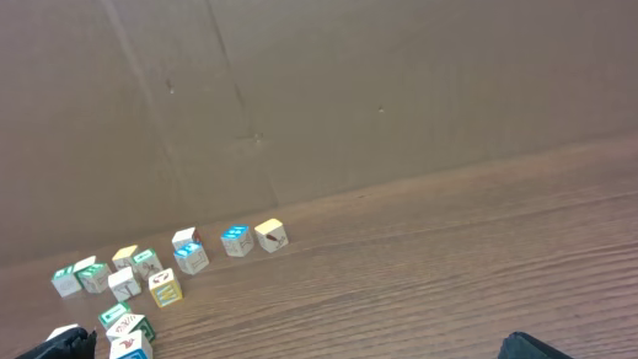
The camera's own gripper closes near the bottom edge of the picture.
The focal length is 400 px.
Centering the tool tip on the ball cube at (236, 237) calls for a sideways translation of 9.8 centimetres to the left.
